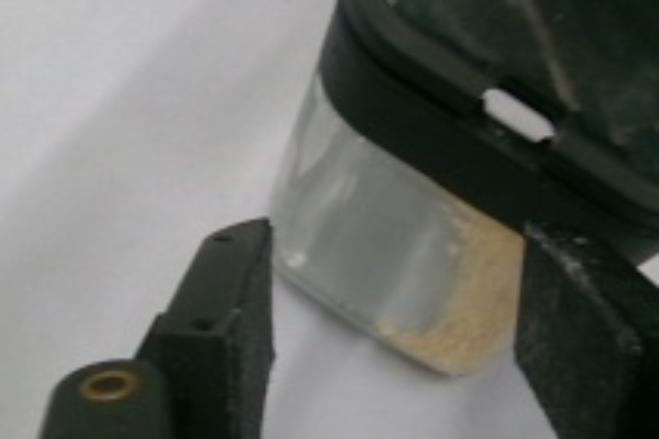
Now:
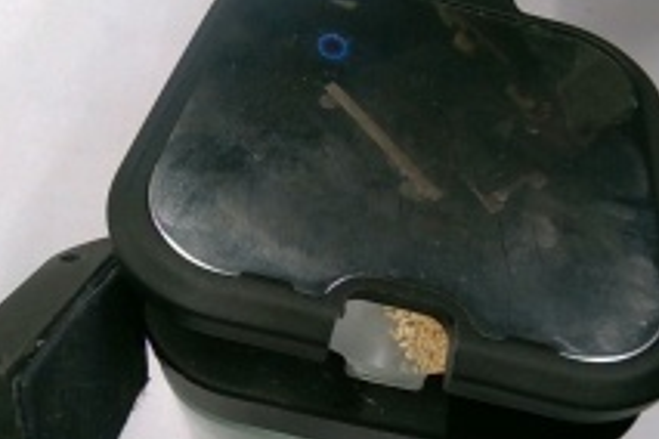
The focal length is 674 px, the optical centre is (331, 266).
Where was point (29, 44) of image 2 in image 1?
out of view
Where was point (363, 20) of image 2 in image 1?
out of view
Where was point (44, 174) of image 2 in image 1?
out of view
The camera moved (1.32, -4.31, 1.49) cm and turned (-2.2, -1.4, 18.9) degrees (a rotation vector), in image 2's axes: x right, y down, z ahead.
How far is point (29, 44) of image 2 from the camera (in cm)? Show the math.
In image 1: out of view, so can't triangulate
Depth ~ 21.7 cm
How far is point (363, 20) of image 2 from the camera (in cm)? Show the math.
In image 1: out of view, so can't triangulate
Depth ~ 9.7 cm
